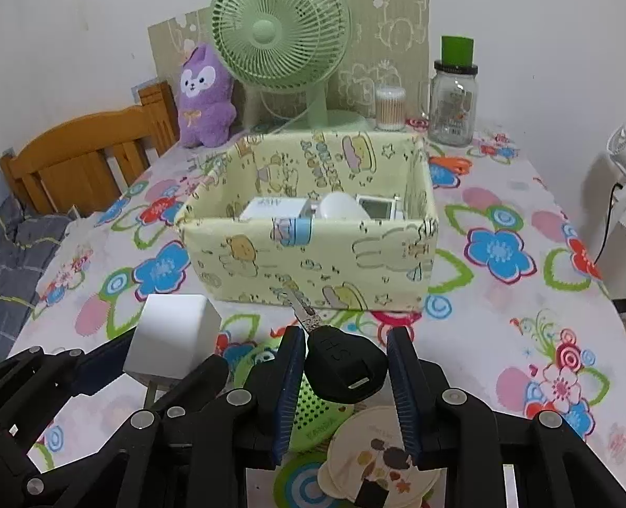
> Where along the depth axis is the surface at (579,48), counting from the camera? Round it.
38 cm.
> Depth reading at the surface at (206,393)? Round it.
12 cm.
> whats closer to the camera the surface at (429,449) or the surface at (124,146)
The surface at (429,449).
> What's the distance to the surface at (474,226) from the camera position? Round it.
33 cm.
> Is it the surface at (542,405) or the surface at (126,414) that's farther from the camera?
The surface at (126,414).
